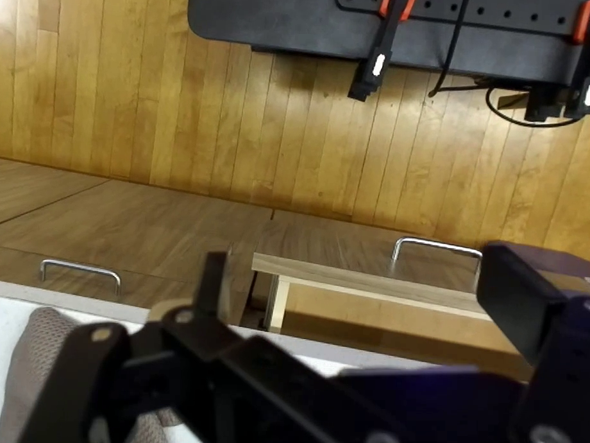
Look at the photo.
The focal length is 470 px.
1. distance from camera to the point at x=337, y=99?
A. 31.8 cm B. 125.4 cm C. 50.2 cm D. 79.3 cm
B. 125.4 cm
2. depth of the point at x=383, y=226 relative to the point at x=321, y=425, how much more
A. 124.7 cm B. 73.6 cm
A. 124.7 cm
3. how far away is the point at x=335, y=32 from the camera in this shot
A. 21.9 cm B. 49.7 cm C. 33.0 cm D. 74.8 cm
B. 49.7 cm
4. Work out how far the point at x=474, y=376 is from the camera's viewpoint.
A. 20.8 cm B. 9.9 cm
B. 9.9 cm
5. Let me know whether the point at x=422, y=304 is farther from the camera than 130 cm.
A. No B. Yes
A. No
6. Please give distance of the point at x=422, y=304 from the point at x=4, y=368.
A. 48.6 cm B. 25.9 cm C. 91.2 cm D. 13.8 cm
A. 48.6 cm
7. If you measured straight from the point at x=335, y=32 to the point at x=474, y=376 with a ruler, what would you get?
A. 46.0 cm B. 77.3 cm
A. 46.0 cm
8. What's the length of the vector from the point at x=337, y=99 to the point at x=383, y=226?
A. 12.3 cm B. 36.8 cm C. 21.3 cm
B. 36.8 cm
